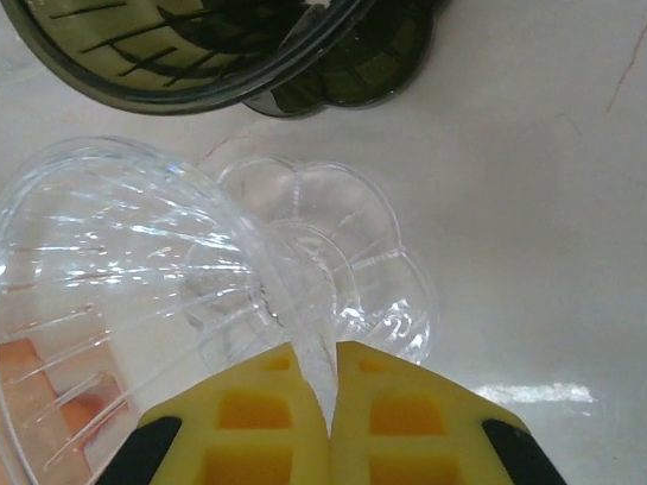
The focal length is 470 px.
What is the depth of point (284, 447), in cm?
5.8
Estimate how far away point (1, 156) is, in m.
0.22
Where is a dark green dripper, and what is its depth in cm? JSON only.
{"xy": [208, 10], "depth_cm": 13.6}
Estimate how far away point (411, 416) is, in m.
0.07
